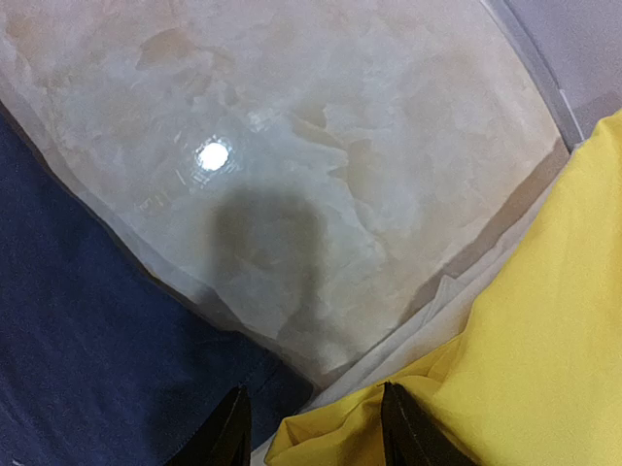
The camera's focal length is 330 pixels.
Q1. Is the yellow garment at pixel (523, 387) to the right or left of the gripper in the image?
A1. Right

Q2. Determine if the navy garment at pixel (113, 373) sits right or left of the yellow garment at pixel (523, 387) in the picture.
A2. Left

